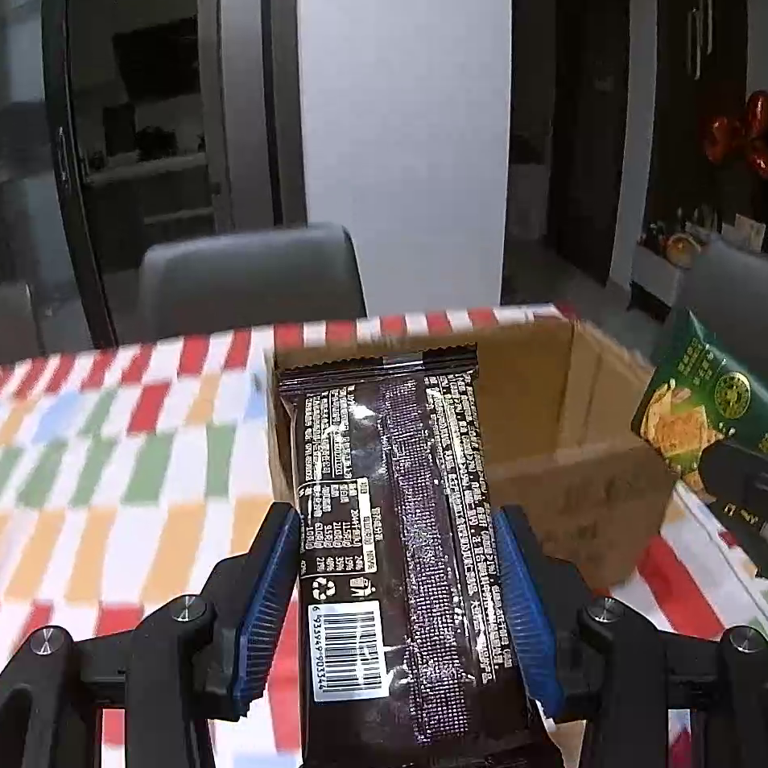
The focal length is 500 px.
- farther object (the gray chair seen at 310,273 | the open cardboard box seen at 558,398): the gray chair
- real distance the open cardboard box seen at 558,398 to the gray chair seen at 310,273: 50.7 centimeters
